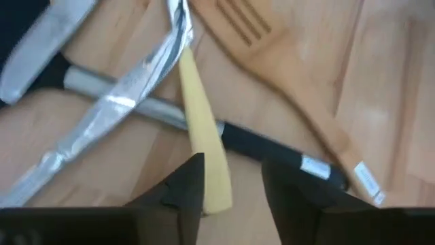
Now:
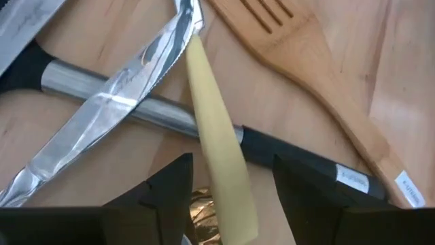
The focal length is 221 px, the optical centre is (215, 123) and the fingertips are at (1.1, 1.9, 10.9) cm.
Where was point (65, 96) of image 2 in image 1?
[82, 94]
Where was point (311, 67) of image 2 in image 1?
[285, 75]
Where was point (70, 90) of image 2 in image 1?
[86, 90]
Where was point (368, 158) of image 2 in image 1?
[332, 150]
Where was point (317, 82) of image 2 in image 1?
[290, 87]
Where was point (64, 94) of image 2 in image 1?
[82, 94]
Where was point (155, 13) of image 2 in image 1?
[155, 27]
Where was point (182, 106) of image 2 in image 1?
[175, 104]
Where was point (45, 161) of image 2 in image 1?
[68, 143]
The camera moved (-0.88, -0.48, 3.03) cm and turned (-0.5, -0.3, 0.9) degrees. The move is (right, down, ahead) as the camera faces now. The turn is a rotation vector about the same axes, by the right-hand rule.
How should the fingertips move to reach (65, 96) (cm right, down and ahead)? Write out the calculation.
Match in image 1: (82, 94)
Lens distortion: small
With the camera's turn undone = (82, 94) rotated by (0.5, 0.3, -0.9) degrees = (83, 94)
Shift in x = 83 - 65 = 18 px
Pixels from centre = 83 - 215 = -132 px
Depth = (focal length * move right - pixels from centre * move ahead) / shift = (221 * (-0.88) - (-132) * 3.03) / 18 = (-194.48 - (-399.96)) / 18 = 205.48 / 18 = 11.4 cm
Right of the camera = (x - centre x) * depth / focal length = (65 - 215) * 11.4 / 221 = -7.7 cm
Down from the camera = (y - centre y) * depth / focal length = (96 - 123) * 11.4 / 221 = -1.4 cm
From the fingertips = (right, down, depth) - fingertips = (-7.7, -1.4, 11.4) - (1.1, 1.9, 10.9) = (-8.8, -3.3, 0.5) cm
Between the fingers? no
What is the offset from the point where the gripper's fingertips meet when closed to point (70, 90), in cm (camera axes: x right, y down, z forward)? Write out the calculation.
Match in image 1: (86, 90)
Lens distortion: small
With the camera's turn undone = (86, 90) rotated by (0.5, 0.3, -0.9) degrees = (87, 90)
Shift in x = 87 - 70 = 17 px
Pixels from centre = 87 - 215 = -128 px
Depth = (focal length * move right - pixels from centre * move ahead) / shift = (221 * (-0.88) - (-128) * 3.03) / 17 = (-194.48 - (-387.84)) / 17 = 193.36 / 17 = 11.4 cm
Right of the camera = (x - centre x) * depth / focal length = (70 - 215) * 11.4 / 221 = -7.5 cm
Down from the camera = (y - centre y) * depth / focal length = (90 - 123) * 11.4 / 221 = -1.7 cm
From the fingertips = (right, down, depth) - fingertips = (-7.5, -1.7, 11.4) - (1.1, 1.9, 10.9) = (-8.6, -3.6, 0.5) cm
Between the fingers? no
